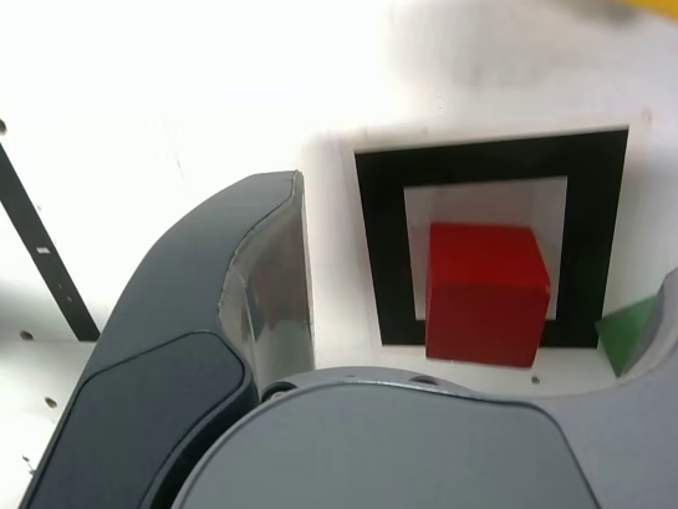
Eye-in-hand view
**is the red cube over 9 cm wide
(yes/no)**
no

